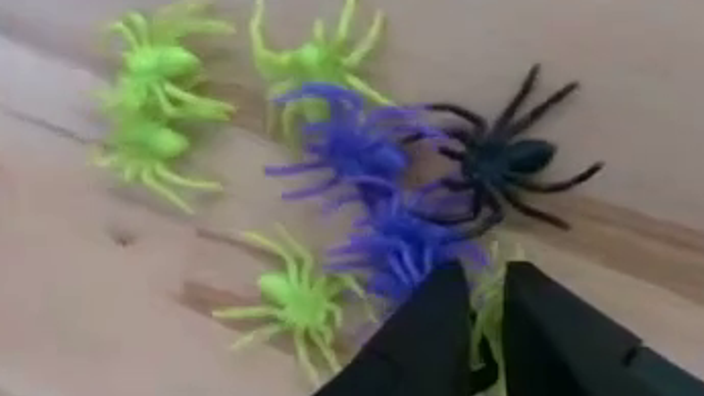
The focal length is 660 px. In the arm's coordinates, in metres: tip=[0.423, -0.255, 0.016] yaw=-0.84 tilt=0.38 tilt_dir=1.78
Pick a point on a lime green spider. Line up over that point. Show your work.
Lime green spider: pixel (486, 305)
Spot straight below the gripper: (513, 261)
Offset right in the picture ≈ -0.003 m
Offset up in the picture ≈ -0.007 m
Picture right, in the arm's axes = (cos(yaw), sin(yaw)) = (cos(-0.84), sin(-0.84)) = (0.667, -0.745)
Picture up, in the arm's axes = (-sin(yaw), cos(yaw)) = (0.745, 0.667)
Move = offset right × picture right + offset up × picture up = -0.003 × (0.667, -0.745) + (-0.007) × (0.745, 0.667) = (-0.007, -0.002) m
Goal = tip + move = (0.423, -0.255) + (-0.007, -0.002) = (0.416, -0.257) m
Length of the move = √((-0.007)² + (-0.002)²) = 0.007 m
Already lined up (within 0.02 m)? 0.007 < 0.02, so yes
